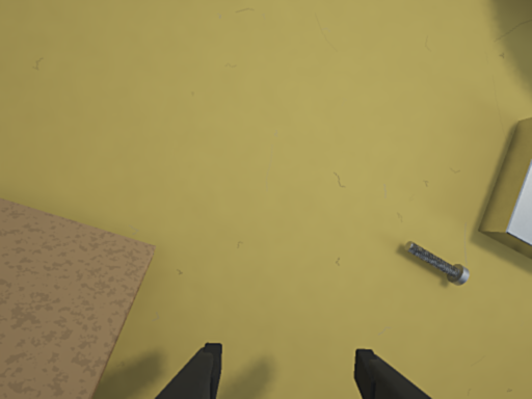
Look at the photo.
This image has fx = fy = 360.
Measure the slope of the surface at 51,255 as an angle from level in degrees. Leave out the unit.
57
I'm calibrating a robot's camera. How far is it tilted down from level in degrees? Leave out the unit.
77
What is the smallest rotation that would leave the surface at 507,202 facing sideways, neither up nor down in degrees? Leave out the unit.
0
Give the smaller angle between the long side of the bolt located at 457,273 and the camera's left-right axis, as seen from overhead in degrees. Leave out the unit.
29
